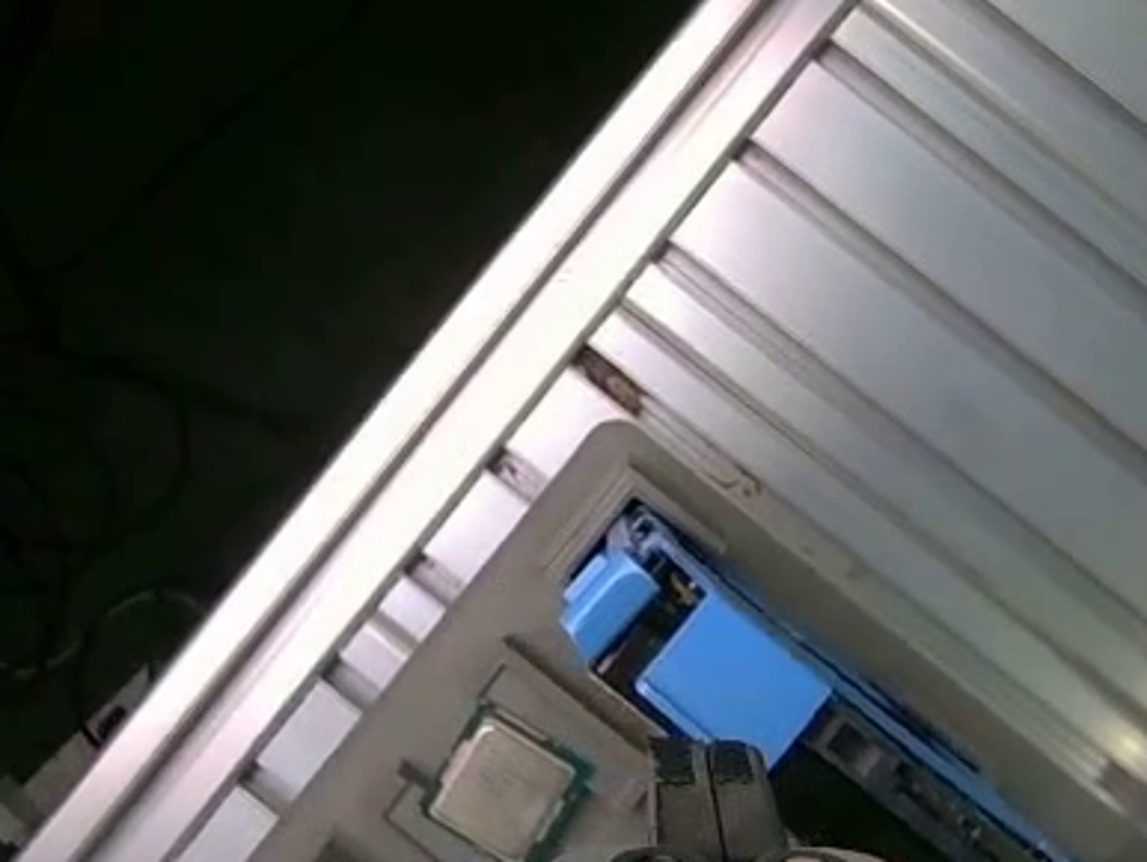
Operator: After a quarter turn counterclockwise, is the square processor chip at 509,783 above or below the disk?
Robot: below
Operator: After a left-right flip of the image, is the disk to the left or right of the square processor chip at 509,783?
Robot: left
